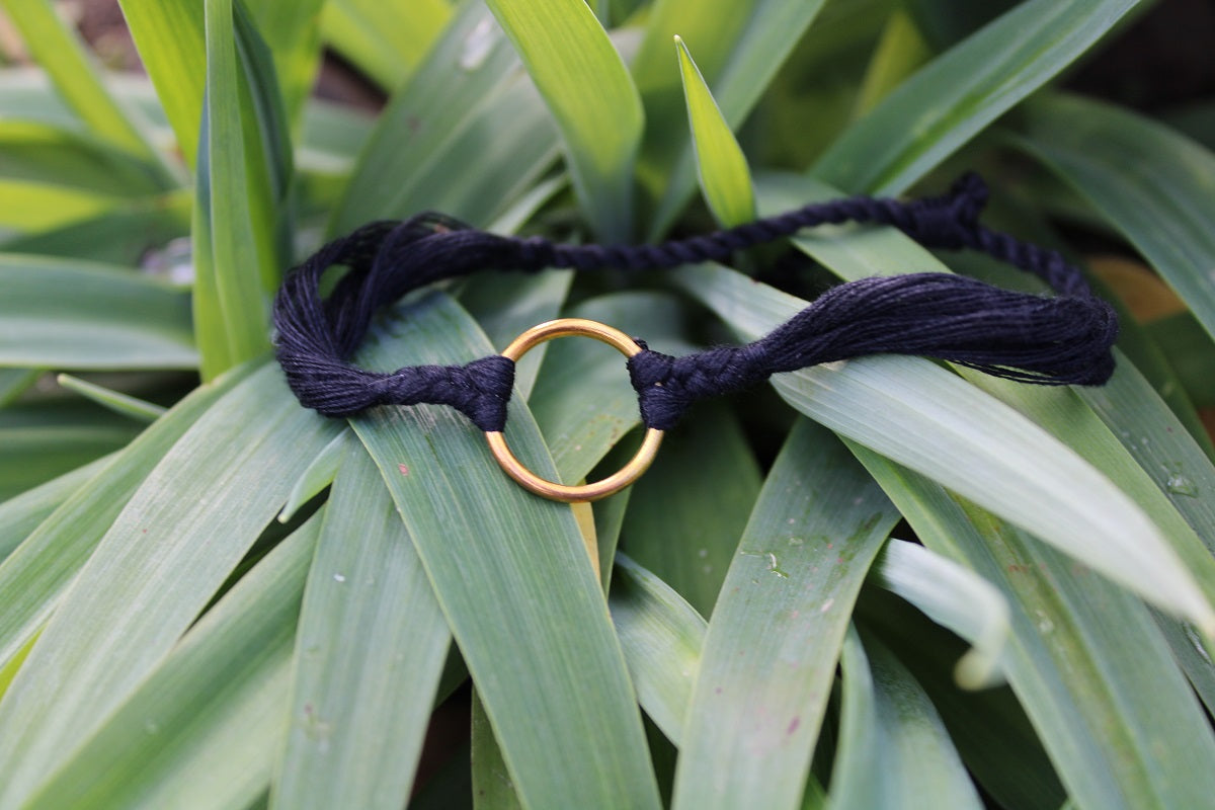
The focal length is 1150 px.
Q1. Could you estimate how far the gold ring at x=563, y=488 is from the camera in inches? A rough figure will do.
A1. 6

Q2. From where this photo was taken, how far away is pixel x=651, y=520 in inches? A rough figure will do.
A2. 7

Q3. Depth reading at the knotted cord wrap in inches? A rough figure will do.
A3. 6

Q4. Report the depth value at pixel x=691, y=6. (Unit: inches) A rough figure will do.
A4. 7

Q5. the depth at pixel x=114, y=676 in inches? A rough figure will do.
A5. 5

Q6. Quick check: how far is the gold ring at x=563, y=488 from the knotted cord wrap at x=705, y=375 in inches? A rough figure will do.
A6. 1

